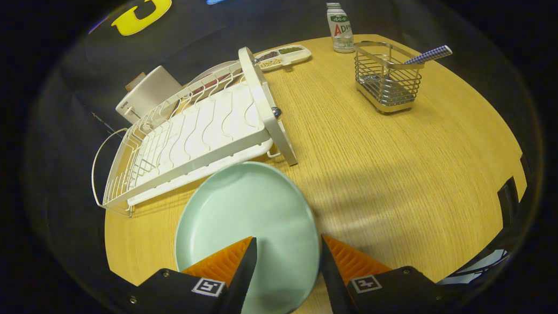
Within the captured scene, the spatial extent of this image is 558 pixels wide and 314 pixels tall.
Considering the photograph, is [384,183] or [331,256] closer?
[331,256]

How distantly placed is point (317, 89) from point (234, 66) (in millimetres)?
175

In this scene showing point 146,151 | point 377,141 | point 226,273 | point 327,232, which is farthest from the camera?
point 146,151

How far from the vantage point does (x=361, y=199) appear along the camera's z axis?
171 millimetres

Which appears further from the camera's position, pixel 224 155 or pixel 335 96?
pixel 335 96

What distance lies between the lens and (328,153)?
21.9cm

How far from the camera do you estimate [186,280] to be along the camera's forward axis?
59mm

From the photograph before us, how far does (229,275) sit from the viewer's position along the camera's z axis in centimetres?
7.8

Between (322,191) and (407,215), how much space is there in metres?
0.104

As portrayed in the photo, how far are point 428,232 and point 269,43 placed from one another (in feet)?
2.752

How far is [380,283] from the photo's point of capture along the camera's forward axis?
5.2cm

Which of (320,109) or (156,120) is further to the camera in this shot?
(156,120)

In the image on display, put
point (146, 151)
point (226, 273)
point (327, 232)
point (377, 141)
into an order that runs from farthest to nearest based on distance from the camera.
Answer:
point (146, 151)
point (377, 141)
point (327, 232)
point (226, 273)

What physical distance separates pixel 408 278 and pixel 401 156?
175 millimetres

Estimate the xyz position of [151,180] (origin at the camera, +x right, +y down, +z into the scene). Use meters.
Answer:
(-0.170, 0.031, 0.188)

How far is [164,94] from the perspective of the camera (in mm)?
411

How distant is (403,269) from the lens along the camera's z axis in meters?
0.058

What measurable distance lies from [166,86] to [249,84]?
0.461 metres

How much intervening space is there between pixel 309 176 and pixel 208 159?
119mm

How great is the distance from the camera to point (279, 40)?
59.7 cm

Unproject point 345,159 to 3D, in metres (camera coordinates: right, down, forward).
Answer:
(0.082, 0.003, 0.206)

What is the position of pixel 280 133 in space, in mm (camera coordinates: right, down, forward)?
(1, -26, 164)

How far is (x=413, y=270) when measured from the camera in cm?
5.4
